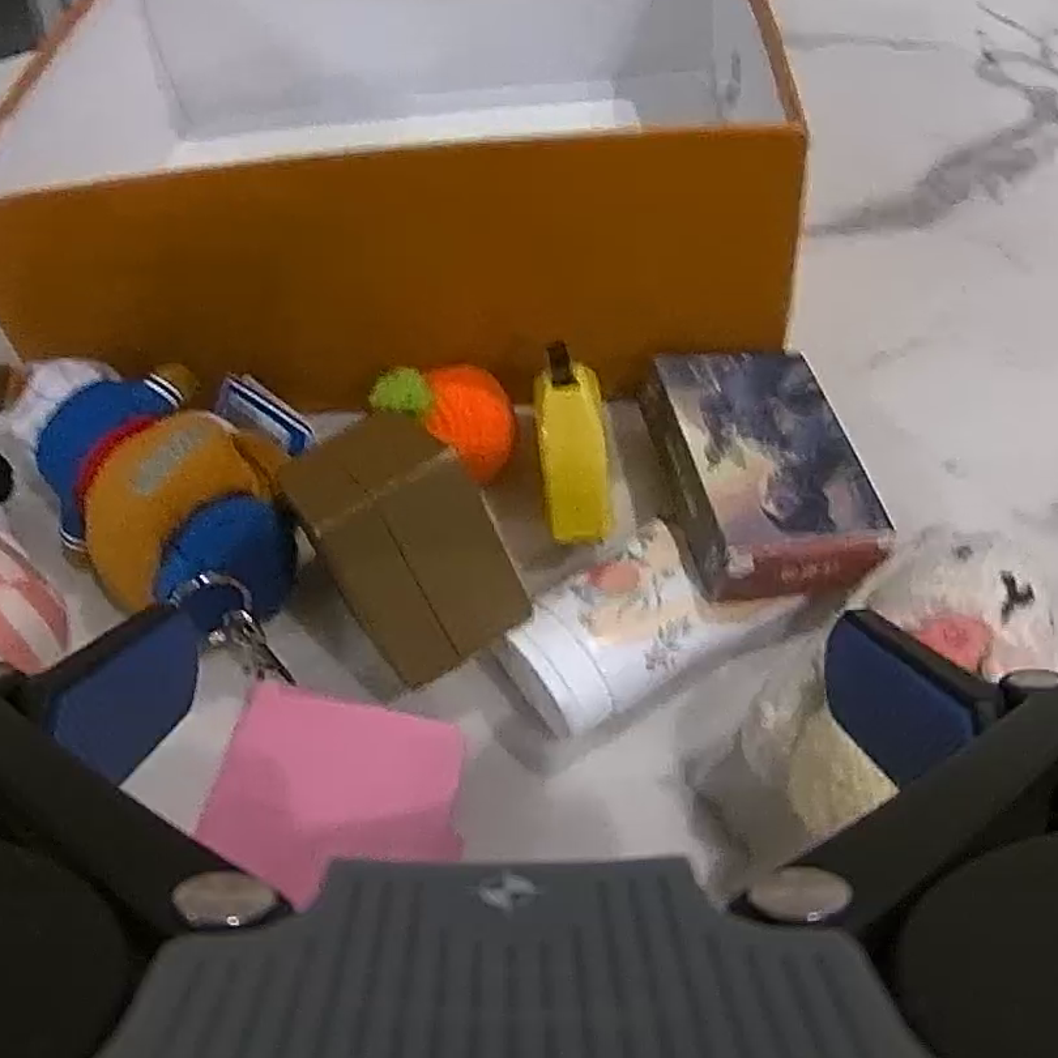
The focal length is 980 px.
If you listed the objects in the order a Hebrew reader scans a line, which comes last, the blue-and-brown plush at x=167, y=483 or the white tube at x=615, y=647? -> The blue-and-brown plush
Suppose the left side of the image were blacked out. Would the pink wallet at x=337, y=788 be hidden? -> Yes
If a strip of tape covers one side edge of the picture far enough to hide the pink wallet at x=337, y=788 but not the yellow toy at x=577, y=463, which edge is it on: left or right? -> Left
